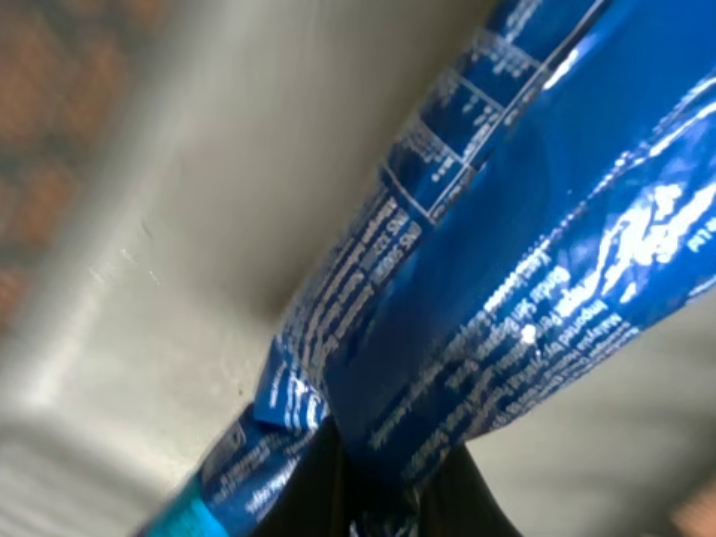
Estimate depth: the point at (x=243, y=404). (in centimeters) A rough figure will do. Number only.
18

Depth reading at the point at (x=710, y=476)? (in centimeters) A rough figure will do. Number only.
17

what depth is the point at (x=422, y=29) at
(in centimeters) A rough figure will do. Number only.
13

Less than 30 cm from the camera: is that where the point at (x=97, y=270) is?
yes

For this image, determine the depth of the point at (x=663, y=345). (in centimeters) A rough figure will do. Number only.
16

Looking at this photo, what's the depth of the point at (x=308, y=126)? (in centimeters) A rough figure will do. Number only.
15

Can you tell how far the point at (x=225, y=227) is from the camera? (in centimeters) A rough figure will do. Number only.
16

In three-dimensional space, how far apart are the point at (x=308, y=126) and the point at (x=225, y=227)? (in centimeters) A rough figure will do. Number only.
4

